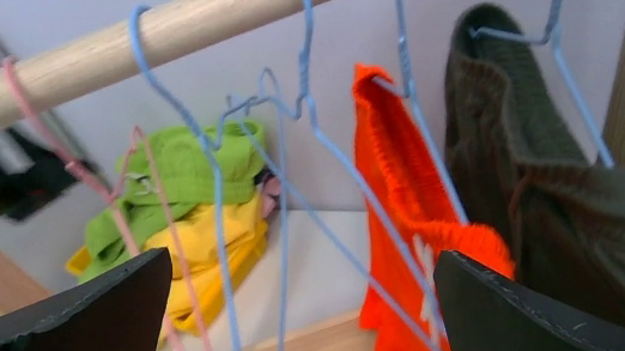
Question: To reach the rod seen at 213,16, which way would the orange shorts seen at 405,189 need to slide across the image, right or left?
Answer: Left.

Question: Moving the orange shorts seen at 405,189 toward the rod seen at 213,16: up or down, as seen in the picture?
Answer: Up.

